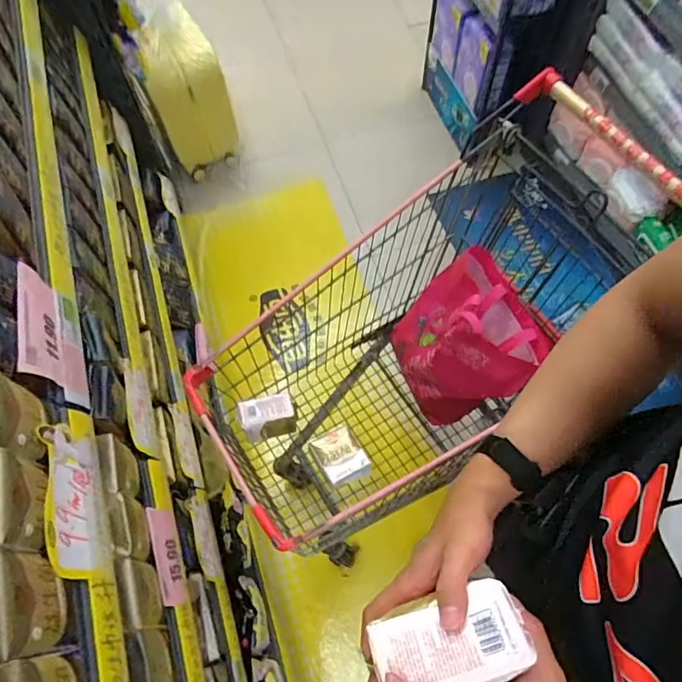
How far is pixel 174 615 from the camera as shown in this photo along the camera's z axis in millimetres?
685

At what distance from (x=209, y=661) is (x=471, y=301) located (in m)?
0.772

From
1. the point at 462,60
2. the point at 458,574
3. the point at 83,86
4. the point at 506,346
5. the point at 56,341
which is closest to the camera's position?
the point at 458,574

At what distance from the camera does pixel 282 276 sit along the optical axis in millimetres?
2132

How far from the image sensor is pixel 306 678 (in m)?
1.163

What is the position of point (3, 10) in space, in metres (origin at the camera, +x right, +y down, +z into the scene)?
(-0.524, -0.506, 0.868)

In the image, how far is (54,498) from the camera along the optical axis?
50.7 cm

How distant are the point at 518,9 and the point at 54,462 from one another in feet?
5.563

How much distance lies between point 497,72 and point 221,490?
5.190 ft

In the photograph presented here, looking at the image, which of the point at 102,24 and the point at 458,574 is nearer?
the point at 458,574

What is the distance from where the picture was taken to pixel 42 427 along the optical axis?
0.529 m

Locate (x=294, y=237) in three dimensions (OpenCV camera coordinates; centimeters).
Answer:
(-18.1, -40.2, 207.5)

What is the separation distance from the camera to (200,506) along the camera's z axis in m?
0.997

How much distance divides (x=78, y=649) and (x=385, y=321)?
83.8 centimetres

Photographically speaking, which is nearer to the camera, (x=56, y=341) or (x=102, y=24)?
(x=56, y=341)

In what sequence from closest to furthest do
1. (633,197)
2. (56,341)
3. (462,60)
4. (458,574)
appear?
(458,574), (56,341), (633,197), (462,60)

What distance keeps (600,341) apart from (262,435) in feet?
2.420

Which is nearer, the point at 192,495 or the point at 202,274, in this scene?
the point at 192,495

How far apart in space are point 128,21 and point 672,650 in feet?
5.304

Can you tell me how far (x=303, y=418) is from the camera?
1.065 meters

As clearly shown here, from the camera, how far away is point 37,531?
46.1cm

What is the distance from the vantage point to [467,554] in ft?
1.160

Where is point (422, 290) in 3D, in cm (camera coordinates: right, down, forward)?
(19.1, -10.5, 113.7)
